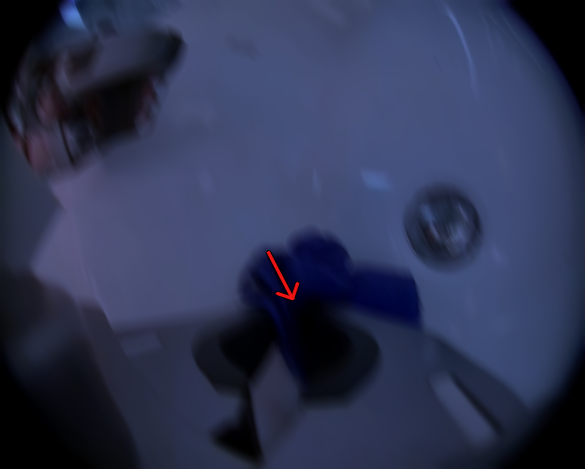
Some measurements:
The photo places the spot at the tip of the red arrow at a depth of four inches.
